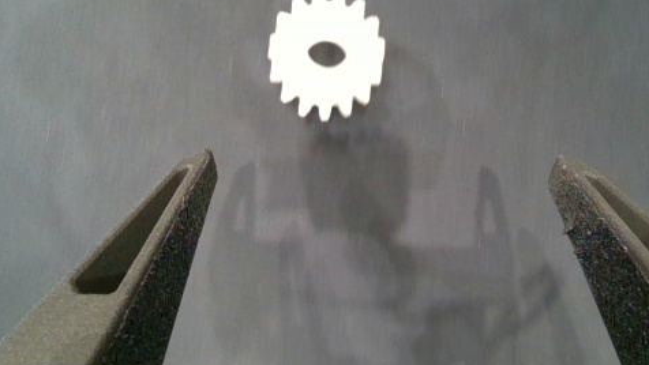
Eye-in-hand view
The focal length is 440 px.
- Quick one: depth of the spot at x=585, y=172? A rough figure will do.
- roughly 109 millimeters
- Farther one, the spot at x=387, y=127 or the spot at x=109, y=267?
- the spot at x=387, y=127
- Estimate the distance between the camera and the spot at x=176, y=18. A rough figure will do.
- roughly 181 millimeters
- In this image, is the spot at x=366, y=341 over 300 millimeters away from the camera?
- no
